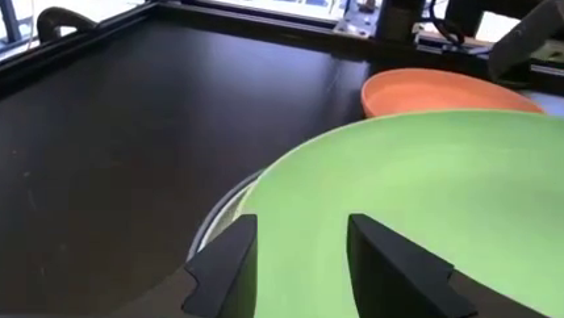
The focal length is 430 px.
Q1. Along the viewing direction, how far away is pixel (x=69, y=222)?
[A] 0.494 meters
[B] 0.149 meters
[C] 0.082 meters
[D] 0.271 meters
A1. D

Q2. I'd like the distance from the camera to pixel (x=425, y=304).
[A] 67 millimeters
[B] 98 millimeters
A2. A

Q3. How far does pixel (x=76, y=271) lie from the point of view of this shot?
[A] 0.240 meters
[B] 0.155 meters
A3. A

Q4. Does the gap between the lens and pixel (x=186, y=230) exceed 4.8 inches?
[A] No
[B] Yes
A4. B

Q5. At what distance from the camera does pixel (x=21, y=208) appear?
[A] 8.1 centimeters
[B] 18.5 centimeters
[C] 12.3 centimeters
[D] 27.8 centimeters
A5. D

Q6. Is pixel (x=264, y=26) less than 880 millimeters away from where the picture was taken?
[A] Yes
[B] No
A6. A

